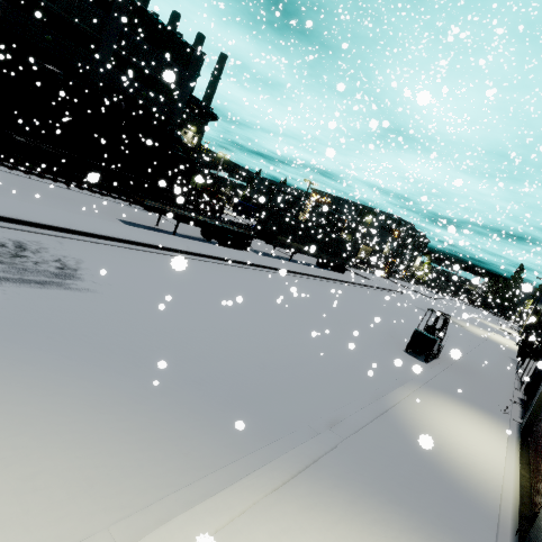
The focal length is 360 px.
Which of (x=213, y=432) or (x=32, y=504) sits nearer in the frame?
(x=32, y=504)

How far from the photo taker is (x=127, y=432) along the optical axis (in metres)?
5.17

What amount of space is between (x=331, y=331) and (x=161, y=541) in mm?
11791

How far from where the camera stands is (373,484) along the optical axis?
5758 mm

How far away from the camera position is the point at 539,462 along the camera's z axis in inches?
333

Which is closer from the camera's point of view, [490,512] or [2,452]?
[2,452]

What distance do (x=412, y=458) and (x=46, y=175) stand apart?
25.4 metres

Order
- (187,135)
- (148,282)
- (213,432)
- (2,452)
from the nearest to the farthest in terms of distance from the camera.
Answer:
(2,452) < (213,432) < (148,282) < (187,135)

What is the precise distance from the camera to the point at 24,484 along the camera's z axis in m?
3.93

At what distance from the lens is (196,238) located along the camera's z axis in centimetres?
2543

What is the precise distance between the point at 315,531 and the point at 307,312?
12.1 m

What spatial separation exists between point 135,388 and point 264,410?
2.44m

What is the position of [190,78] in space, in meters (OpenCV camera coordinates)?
(-7.87, -19.00, 34.59)

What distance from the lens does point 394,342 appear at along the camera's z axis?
1749 centimetres

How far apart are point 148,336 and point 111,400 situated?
101 inches

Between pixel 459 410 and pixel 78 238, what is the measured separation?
1376 cm

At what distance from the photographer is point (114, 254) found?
13126mm

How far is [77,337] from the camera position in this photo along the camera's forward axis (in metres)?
6.94

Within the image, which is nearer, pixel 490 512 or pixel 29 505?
pixel 29 505

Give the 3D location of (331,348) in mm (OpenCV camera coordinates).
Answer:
(2106, 2650, 12626)

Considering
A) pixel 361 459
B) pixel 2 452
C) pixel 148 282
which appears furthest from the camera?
pixel 148 282

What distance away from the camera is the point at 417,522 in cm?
532

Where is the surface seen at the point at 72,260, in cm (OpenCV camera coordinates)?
(-592, -35, 1089)
